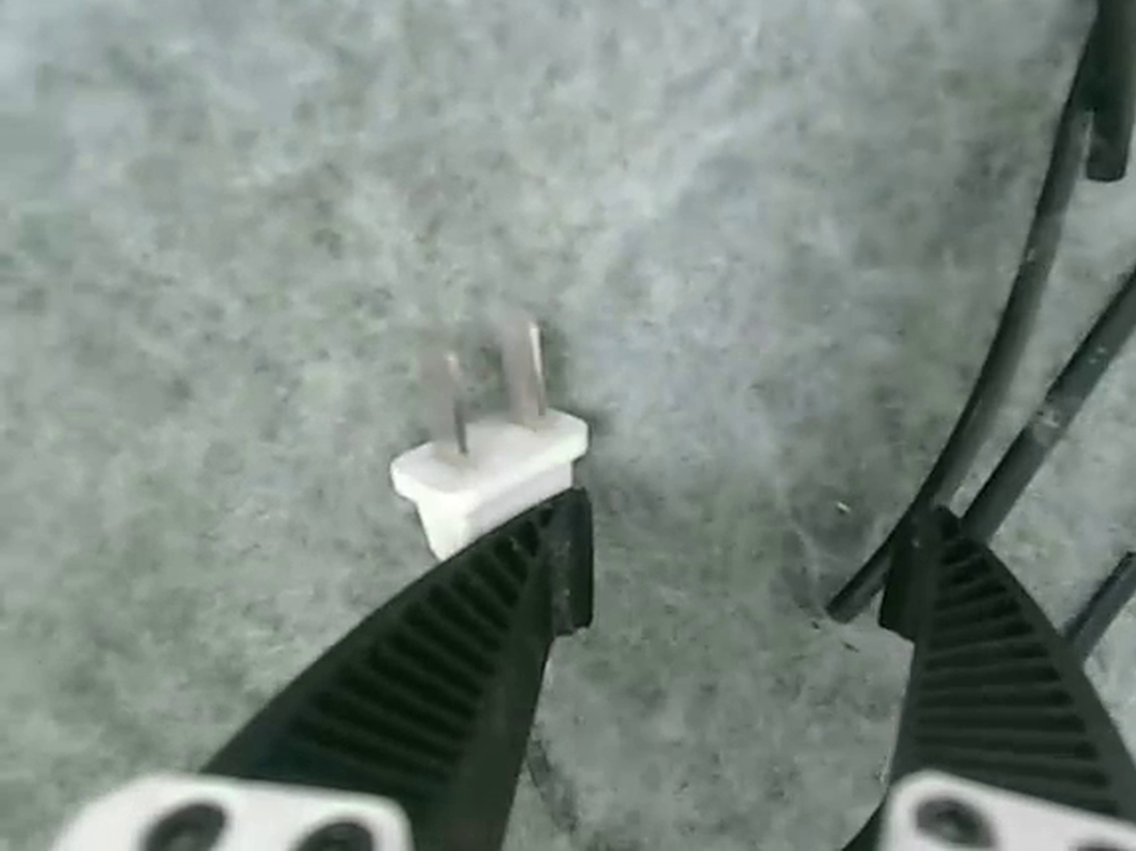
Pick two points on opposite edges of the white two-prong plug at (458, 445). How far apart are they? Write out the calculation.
Real size ≈ 2.4 cm
Endpoints: (392, 484), (544, 395)
Apparent size = sqrt((544 - 392)^2 + (484 - 395)^2) = 176 px
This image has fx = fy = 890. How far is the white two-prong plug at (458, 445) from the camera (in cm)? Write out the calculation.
Distance = focal length * real size / apparent size = 890 * 2.4 / 176 = 12.1 cm
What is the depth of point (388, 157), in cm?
11.2
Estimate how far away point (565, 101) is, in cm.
11.5
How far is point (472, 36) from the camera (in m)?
0.11
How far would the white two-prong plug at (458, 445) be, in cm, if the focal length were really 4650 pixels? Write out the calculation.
Distance = focal length * real size / apparent size = 4650 * 2.4 / 176 = 63.4 cm
